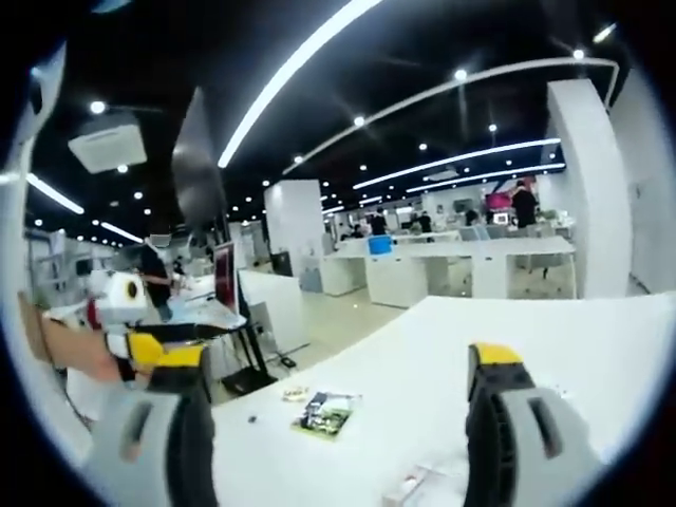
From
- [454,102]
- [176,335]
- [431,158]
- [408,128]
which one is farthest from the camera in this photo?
[431,158]

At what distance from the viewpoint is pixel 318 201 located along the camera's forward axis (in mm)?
5114

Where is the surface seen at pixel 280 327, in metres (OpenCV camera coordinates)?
(-0.570, 0.745, 2.002)

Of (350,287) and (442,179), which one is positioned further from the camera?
(442,179)

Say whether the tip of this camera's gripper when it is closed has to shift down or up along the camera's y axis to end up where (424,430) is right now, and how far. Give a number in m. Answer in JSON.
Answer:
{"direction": "down", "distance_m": 0.296}

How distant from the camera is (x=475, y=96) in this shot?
2.06 meters

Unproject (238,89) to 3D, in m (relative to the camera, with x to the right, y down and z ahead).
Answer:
(-1.112, -1.781, 1.756)

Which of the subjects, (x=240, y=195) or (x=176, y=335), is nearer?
(x=176, y=335)

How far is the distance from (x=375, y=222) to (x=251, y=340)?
181.91 inches

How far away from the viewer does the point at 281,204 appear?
461.4 centimetres

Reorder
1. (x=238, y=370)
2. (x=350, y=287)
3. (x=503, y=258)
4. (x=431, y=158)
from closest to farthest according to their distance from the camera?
(x=238, y=370) → (x=503, y=258) → (x=350, y=287) → (x=431, y=158)

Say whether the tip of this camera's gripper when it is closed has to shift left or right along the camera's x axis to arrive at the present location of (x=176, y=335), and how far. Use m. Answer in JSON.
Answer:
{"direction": "left", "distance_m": 0.231}

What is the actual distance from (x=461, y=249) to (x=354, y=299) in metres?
1.86

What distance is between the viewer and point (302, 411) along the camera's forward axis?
0.42 metres

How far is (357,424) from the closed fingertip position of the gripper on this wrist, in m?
0.39

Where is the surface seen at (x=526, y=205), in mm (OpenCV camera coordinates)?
(3191, -780, 2704)

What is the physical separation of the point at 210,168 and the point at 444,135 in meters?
4.21

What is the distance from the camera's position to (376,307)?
9.842ft

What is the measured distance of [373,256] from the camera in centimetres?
306.5

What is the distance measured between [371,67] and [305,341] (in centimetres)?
303.0

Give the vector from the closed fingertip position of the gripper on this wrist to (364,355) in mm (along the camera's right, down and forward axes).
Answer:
(72, 283, 531)

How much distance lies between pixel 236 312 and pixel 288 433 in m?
0.38

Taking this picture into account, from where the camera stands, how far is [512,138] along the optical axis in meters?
3.04

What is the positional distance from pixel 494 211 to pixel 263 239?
17.410 ft

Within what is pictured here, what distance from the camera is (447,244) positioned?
303.3cm

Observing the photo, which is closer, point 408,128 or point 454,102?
point 454,102

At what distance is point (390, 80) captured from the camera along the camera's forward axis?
6.472 feet
